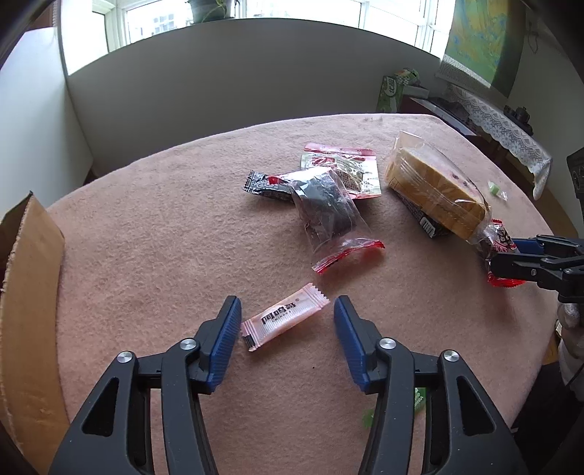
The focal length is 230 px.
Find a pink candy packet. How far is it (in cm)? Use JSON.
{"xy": [285, 322], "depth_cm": 11.3}
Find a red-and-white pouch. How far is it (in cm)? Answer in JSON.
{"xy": [347, 168], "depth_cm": 19.1}
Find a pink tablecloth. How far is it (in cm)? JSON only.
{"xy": [164, 238], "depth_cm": 15.2}
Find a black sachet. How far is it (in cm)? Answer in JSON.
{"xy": [261, 185], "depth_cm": 17.5}
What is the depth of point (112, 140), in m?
0.482
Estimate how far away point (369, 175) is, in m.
0.195
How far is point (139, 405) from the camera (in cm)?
4.9
